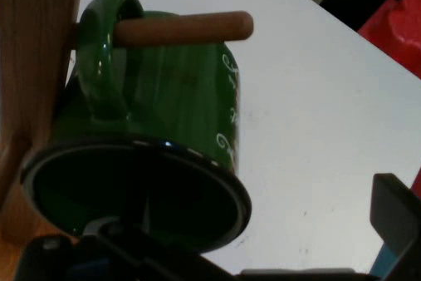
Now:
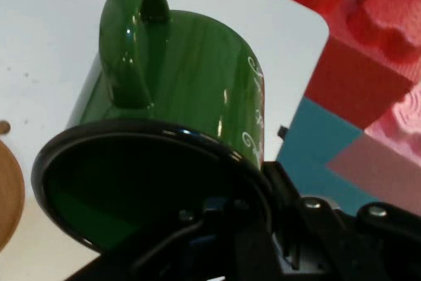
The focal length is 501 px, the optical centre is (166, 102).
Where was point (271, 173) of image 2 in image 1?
on the gripper
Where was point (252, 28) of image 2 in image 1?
[366, 94]
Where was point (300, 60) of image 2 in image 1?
[415, 138]
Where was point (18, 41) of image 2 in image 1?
hidden
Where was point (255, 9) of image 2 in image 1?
[370, 74]
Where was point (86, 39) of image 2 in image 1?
hidden
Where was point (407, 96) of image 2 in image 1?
out of view
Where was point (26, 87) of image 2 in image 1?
hidden
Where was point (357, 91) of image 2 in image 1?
out of view
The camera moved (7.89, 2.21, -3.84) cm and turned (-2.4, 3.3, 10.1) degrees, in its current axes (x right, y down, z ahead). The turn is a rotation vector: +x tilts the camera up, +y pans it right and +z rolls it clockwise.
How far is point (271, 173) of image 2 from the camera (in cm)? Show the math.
In image 1: it moves with the camera, so can't triangulate
Depth ≈ 16.9 cm
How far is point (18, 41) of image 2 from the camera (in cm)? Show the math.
In image 1: hidden, so can't triangulate
Depth ≈ 54.3 cm
